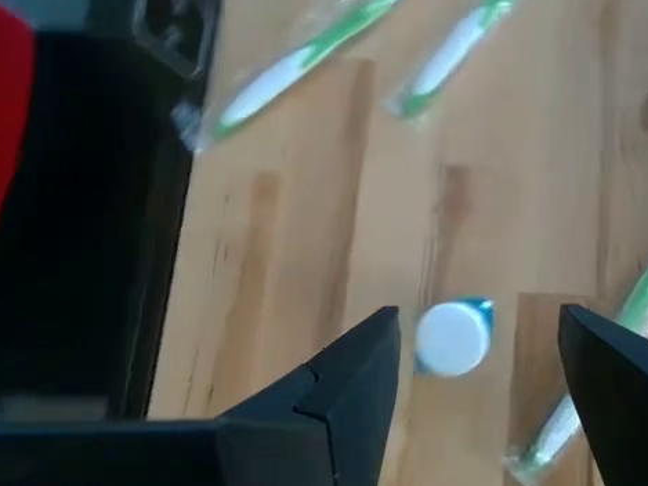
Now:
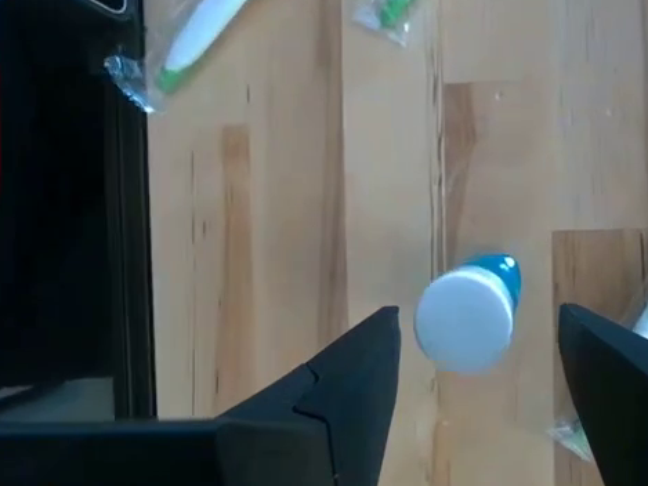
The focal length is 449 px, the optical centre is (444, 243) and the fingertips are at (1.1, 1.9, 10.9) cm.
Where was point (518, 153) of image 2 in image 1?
[499, 227]
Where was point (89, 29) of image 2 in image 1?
[161, 83]
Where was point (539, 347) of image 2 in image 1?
[499, 385]
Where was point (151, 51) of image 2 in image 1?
[210, 107]
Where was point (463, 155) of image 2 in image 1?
[455, 224]
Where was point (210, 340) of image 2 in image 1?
[212, 353]
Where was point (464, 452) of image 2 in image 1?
[427, 475]
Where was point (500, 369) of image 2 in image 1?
[465, 401]
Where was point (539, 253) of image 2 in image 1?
[508, 306]
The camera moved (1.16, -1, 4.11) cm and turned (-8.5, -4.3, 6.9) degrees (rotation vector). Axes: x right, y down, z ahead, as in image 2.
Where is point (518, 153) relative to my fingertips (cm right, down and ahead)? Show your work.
In image 1: (499, 227)
Lens distortion: small
With the camera's turn undone = (499, 227) rotated by (8.5, 4.3, -6.9) degrees = (528, 150)
Disparity in x = 528 - 518 = 10 px
Pixels from centre = 528 - 444 = 84 px
Depth = (focal length * move right - pixels from centre * move ahead) / disparity = (449 * 1.16 - 84 * 4.11) / 10 = (520.84 - 345.24) / 10 = 175.6 / 10 = 17.6 cm
Right of the camera = (x - centre x) * depth / focal length = (518 - 444) * 17.6 / 449 = 2.9 cm
Down from the camera = (y - centre y) * depth / focal length = (153 - 243) * 17.6 / 449 = -3.5 cm
Offset = (right, down, depth) - fingertips = (2.9, -3.5, 17.6) - (1.1, 1.9, 10.9) = (1.8, -5.4, 6.7) cm
Between the fingers? no
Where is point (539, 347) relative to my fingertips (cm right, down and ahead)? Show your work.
In image 1: (499, 385)
Lens distortion: small
With the camera's turn undone = (499, 385) rotated by (8.5, 4.3, -6.9) degrees = (544, 307)
Disparity in y = 307 - 347 = -40 px
Pixels from centre = 307 - 243 = 64 px
Depth = (focal length * move down - pixels from centre * move ahead) / disparity = (449 * (-1) - 64 * 4.11) / (-40) = (-449 - 263.04) / (-40) = -712.04 / (-40) = 17.8 cm
Right of the camera = (x - centre x) * depth / focal length = (539 - 444) * 17.8 / 449 = 3.8 cm
Down from the camera = (y - centre y) * depth / focal length = (347 - 243) * 17.8 / 449 = 4.1 cm
Offset = (right, down, depth) - fingertips = (3.8, 4.1, 17.8) - (1.1, 1.9, 10.9) = (2.7, 2.2, 6.9) cm
Between the fingers? no
